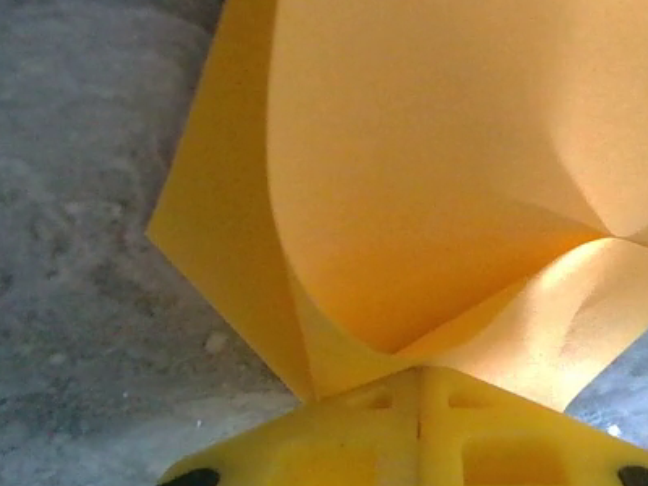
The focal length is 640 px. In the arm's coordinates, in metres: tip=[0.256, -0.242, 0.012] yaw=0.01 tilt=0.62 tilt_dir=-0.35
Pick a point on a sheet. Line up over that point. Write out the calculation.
Sheet: at (527, 18)
Going straight down, the gripper lands at: (408, 396)
Gap right in the picture: about 0.015 m
Gap up in the picture: about 0.057 m
Picture right, in the arm's axes = (cos(yaw), sin(yaw)) = (cos(0.01), sin(0.01)) = (1.000, 0.010)
Picture up, in the arm's axes = (-sin(yaw), cos(yaw)) = (-0.010, 1.000)
Move = gap right * picture right + gap up * picture up = 0.015 * (1.000, 0.010) + 0.057 * (-0.010, 1.000) = (0.014, 0.057) m
Target = tip + move = (0.256, -0.242) + (0.014, 0.057) = (0.270, -0.185) m
Distance to move = sqrt(0.014^2 + 0.057^2) = 0.059 m
Lined up before moving (within 0.02 m)? 0.059 >= 0.02, so no
